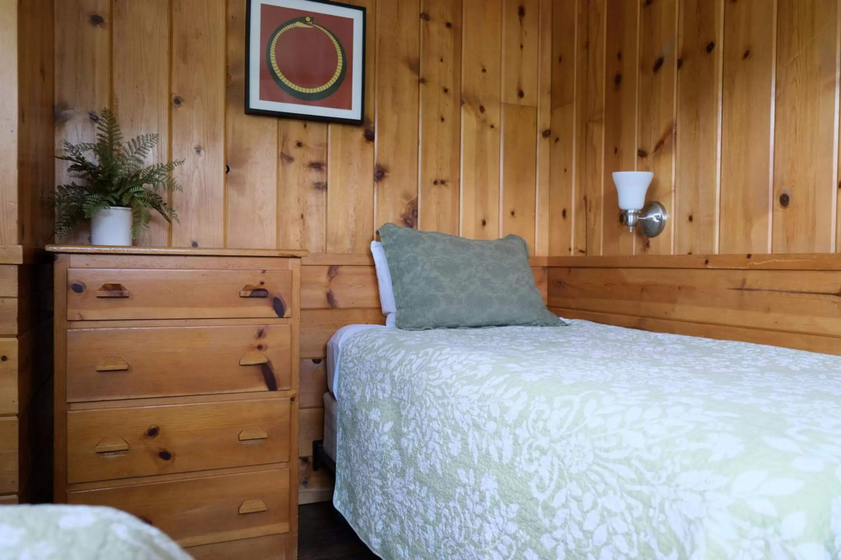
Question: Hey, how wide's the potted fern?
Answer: 0.40 metres.

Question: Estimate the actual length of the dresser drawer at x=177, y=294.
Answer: 0.61 metres.

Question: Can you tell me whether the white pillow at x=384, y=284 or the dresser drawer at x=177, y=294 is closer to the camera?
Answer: The dresser drawer.

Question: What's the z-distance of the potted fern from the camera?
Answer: 2.38 metres.

